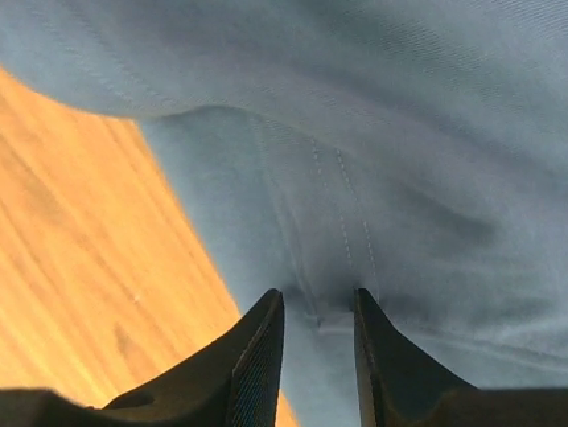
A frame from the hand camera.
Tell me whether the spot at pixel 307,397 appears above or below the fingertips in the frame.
The spot at pixel 307,397 appears below the fingertips in the frame.
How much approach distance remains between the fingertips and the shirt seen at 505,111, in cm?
I'd say 1.8 cm.
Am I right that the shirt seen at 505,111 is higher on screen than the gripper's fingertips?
Yes.
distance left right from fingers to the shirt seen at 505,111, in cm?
4.5 cm right, approximately.
